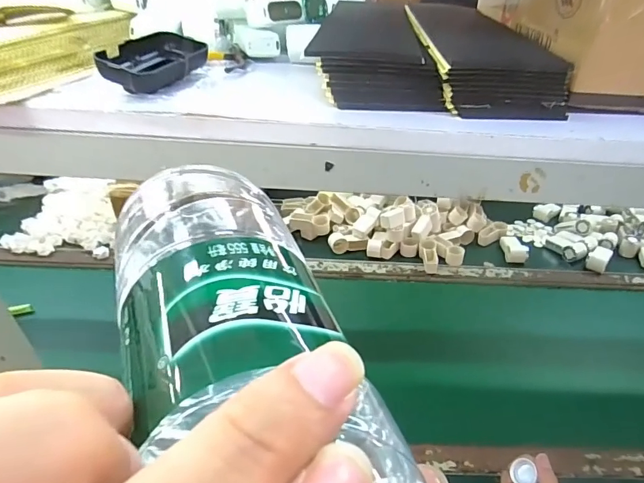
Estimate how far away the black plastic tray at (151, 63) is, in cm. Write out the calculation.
Endpoints: (106, 79), (205, 43)
True size ≈ 9.6 cm
Apparent size = sqrt((205 - 106)^2 + (79 - 43)^2) = 105 px
Focal length ≈ 440 px
Distance from the camera = focal length * true size / apparent size = 440 * 9.6 / 105 = 40.2 cm
